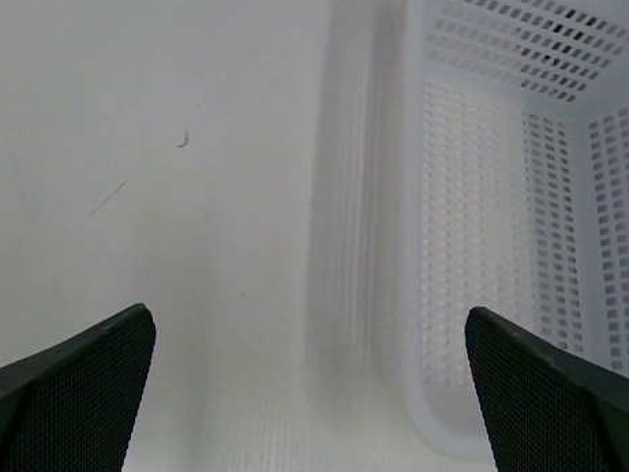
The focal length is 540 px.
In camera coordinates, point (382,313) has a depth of 38 centimetres.
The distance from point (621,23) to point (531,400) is 42 centimetres.
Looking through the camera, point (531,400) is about 11 centimetres away.
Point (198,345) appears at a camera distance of 34 centimetres.
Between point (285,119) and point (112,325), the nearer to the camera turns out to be point (112,325).
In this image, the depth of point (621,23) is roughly 42 centimetres.
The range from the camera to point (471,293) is 41 centimetres.
